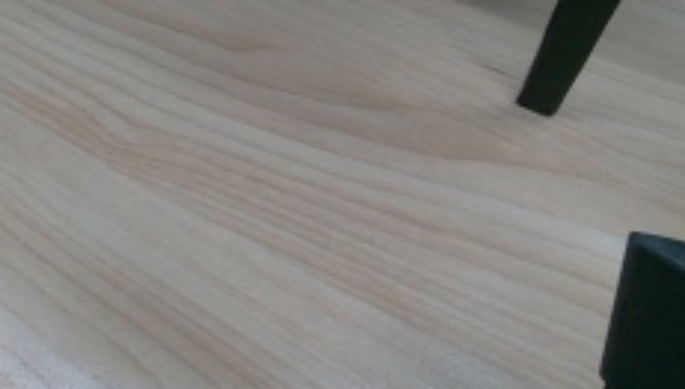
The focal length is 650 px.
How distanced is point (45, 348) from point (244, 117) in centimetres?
6.8

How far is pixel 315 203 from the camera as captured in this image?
0.12 meters

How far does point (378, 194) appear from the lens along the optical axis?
0.432 feet

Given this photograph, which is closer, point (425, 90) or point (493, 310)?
point (493, 310)

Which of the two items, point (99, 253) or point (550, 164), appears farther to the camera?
point (550, 164)

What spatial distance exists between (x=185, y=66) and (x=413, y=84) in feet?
0.18

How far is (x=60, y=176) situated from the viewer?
114 millimetres

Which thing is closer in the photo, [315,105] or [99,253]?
[99,253]

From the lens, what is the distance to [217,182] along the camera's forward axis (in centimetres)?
12.3

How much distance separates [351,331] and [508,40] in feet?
0.39

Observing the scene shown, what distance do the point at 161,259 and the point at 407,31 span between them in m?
0.11

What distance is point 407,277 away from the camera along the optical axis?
11.7 cm

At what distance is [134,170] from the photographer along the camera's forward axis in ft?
0.39

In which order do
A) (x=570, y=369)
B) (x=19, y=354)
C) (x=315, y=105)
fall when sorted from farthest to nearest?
(x=315, y=105) > (x=570, y=369) > (x=19, y=354)

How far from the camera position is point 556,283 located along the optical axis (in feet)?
0.41

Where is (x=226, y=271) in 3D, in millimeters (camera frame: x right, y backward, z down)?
(-20, -108, 13)

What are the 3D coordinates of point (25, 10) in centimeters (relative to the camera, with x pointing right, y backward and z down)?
(-7.9, -15.0, -4.6)

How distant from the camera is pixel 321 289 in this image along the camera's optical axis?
0.11 meters

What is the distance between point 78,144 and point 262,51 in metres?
0.06

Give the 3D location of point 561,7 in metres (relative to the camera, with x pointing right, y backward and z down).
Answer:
(0.047, -0.152, -0.041)

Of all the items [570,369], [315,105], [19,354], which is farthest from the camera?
[315,105]

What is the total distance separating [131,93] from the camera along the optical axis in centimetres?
13.7

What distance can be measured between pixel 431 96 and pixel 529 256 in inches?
1.98
